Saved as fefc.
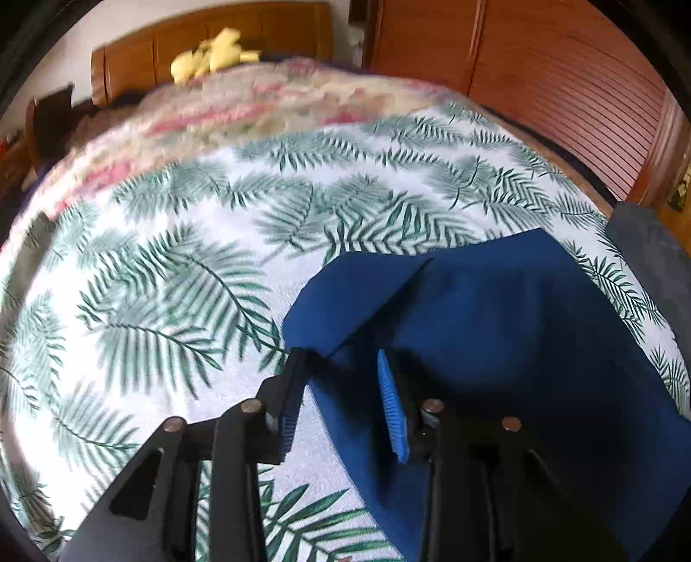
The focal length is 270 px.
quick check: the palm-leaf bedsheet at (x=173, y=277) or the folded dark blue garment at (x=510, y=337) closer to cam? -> I'd say the folded dark blue garment.
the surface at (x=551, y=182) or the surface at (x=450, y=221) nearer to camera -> The closer one is the surface at (x=450, y=221).
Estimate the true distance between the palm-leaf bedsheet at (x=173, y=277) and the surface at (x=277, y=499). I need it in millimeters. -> approx 177 mm
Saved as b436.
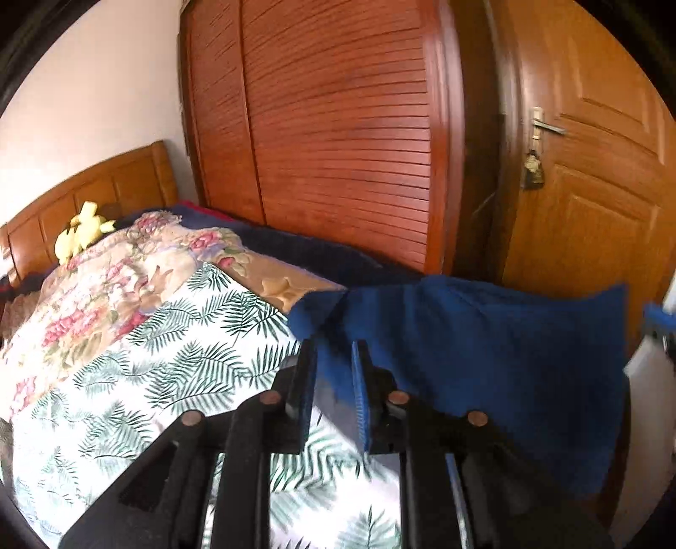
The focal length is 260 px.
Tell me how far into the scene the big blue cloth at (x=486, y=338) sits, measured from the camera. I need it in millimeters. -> Approximately 222 mm.
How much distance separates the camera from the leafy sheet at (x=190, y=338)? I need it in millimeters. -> About 439 mm from the camera.
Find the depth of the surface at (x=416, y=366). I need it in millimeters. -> I'd say 211 mm.
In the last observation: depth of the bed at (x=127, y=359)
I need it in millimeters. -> About 402 mm from the camera.
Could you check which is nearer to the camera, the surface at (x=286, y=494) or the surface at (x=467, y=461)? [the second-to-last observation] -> That would be the surface at (x=467, y=461).
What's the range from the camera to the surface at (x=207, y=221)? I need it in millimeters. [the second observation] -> Close to 1019 mm.
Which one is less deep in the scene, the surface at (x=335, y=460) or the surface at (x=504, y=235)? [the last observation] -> The closer one is the surface at (x=335, y=460).
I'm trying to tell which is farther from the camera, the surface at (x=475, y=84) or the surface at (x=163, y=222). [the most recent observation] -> It's the surface at (x=163, y=222).
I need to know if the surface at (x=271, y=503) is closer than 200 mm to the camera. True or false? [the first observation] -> True.
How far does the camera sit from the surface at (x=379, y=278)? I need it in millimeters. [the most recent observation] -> I'd say 500 mm.
